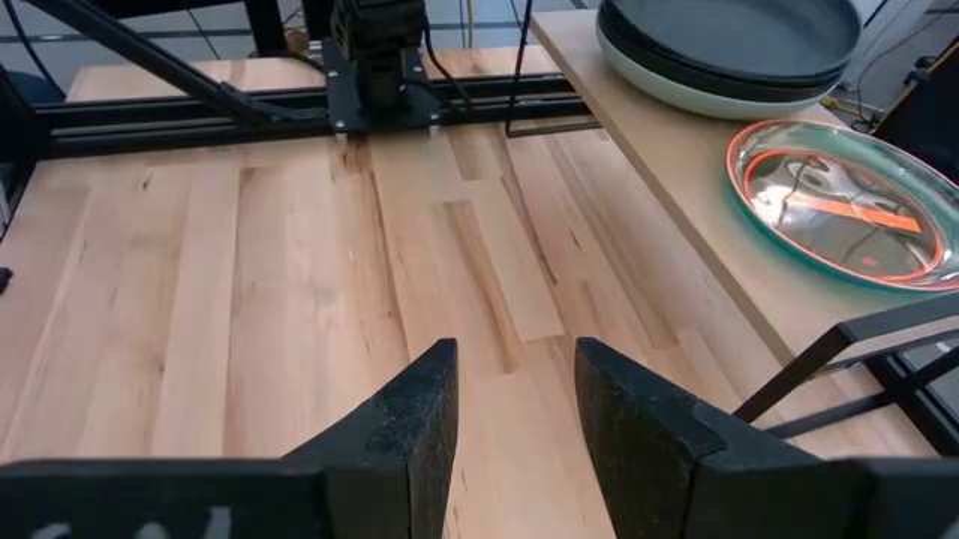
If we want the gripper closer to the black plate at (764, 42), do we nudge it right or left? right
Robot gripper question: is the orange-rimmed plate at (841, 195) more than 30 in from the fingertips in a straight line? No.
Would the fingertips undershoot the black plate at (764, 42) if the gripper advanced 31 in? No.
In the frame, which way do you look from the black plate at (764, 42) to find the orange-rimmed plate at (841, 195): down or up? down
